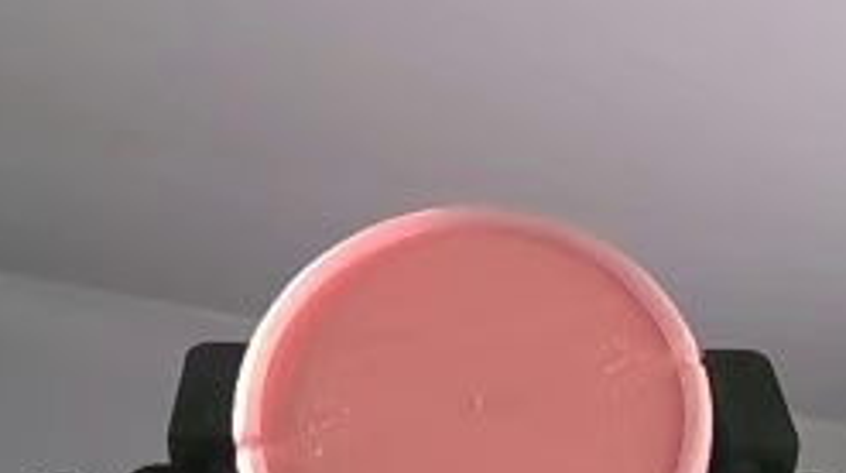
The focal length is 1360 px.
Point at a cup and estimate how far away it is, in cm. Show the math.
Position in the image: (464, 416)
Edges: (234, 442), (710, 442)
Size in pixels = 710 - 234 = 476 px
Actual size ≈ 5.3 cm
Depth = focal length × actual size / size in pixels = 1360 × 5.3 / 476 = 15.1 cm
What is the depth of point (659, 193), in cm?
84.5
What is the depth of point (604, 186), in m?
0.853
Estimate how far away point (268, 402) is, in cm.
15.5
